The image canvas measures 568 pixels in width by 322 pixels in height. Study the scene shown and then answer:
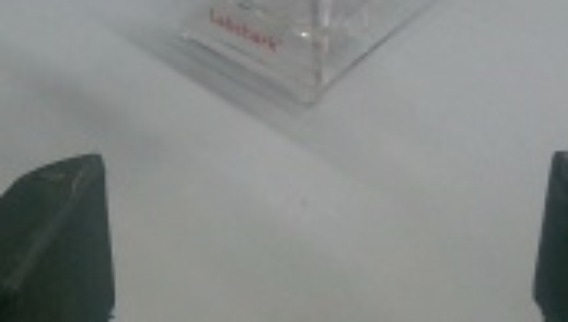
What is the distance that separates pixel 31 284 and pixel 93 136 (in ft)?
0.693

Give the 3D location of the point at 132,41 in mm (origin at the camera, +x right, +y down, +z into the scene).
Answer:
(-67, -53, 320)

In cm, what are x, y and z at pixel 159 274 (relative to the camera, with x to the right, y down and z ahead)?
(-4.0, 3.7, 22.9)

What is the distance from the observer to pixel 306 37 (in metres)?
0.263

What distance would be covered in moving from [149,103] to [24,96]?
0.054 m

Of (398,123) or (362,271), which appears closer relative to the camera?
(362,271)

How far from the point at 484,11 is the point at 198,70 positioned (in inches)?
5.03

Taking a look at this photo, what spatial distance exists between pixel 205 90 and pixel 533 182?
13.2 centimetres

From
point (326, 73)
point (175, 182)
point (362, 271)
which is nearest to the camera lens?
point (362, 271)

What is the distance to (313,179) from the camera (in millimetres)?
255

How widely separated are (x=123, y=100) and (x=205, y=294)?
4.07 inches

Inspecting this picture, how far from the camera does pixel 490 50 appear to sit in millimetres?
300

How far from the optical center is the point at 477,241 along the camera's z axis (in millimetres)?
232

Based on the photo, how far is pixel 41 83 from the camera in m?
0.302

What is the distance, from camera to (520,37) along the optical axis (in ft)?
0.998

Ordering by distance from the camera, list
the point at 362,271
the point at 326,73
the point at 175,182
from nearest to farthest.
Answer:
1. the point at 362,271
2. the point at 175,182
3. the point at 326,73

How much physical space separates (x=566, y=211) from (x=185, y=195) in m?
0.175

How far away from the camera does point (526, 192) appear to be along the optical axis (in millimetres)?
245

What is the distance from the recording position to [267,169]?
0.260 m

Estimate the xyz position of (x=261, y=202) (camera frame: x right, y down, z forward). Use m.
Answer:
(-0.008, 0.015, 0.249)

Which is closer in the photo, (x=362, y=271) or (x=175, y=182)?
(x=362, y=271)

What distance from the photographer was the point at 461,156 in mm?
259
